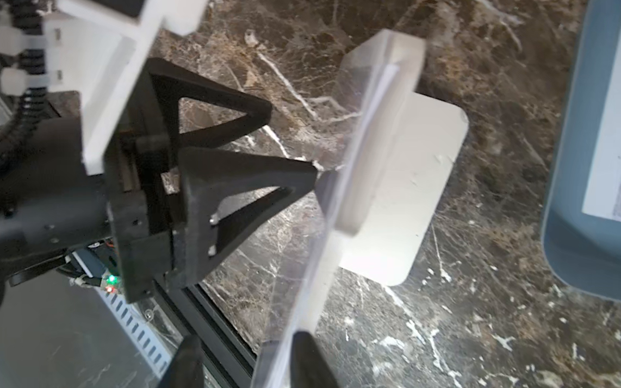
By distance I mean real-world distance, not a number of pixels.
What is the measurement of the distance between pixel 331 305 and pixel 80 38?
30.1 centimetres

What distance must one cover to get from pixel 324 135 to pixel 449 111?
0.10 m

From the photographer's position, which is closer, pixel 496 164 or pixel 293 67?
pixel 496 164

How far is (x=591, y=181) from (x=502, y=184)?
5.0 cm

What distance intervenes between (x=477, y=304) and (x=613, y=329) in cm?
7.9

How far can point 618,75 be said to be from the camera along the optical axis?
267mm

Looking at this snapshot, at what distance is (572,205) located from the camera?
291 millimetres

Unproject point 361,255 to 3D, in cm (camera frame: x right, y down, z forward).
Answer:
(4.1, 4.7, 33.5)

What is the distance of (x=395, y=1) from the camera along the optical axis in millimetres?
294

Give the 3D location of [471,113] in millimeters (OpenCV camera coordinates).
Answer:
(118, -59, 297)

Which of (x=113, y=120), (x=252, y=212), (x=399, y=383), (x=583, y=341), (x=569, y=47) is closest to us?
(x=113, y=120)

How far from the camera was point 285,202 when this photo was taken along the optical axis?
196mm

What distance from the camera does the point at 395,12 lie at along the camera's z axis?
0.971ft

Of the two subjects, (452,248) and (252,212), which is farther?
(452,248)

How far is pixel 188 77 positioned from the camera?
0.19 metres

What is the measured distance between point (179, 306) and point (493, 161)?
1.122 feet

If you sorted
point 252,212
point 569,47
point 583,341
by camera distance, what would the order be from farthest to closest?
point 583,341, point 569,47, point 252,212

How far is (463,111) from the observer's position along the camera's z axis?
29.8cm

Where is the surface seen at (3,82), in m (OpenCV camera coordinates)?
(-0.111, -0.037, 0.112)

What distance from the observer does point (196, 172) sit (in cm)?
13.6

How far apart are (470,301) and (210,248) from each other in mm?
234

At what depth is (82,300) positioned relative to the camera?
466mm

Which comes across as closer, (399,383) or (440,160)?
(440,160)
